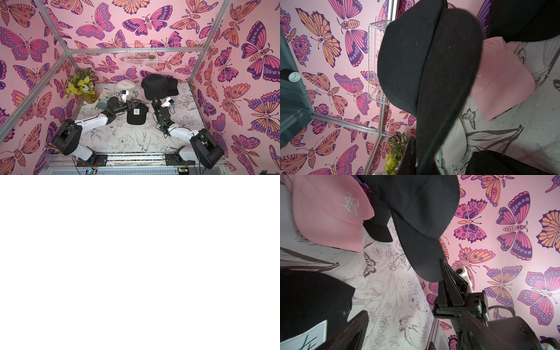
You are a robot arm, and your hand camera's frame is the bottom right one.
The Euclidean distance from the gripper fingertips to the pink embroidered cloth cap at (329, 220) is 28.8 centimetres.
